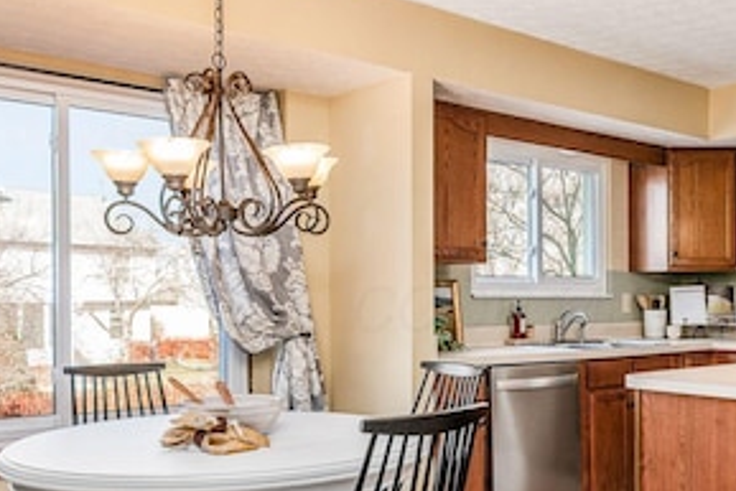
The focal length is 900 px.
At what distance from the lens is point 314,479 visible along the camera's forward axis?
233 cm

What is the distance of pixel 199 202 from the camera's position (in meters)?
3.04

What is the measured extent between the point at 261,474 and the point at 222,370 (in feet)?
6.55

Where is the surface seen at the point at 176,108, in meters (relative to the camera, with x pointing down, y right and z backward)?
(-0.58, -0.79, -4.09)

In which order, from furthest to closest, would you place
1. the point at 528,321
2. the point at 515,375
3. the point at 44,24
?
the point at 528,321
the point at 515,375
the point at 44,24

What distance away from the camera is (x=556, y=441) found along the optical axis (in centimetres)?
438

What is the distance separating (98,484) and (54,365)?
1.70 metres

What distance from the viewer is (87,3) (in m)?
3.25

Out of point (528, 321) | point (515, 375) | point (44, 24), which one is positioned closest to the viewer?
point (44, 24)

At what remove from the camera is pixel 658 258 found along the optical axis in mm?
5584

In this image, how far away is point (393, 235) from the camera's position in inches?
161

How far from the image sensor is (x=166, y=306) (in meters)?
4.15

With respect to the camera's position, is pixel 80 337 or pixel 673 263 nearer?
pixel 80 337

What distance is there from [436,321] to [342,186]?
81 centimetres

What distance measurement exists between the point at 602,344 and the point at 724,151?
1.58 metres

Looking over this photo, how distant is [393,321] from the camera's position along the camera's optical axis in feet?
13.3

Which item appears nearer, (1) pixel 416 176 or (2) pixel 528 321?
(1) pixel 416 176

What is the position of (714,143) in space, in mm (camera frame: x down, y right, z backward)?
(-640, 2152, -5407)

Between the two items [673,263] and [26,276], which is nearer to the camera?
[26,276]

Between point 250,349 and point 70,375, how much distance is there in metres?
0.79

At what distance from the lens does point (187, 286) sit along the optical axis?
4.20 m

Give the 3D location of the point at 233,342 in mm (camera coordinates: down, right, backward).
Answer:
(446, -595, -4234)

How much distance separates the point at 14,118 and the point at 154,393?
1.22m
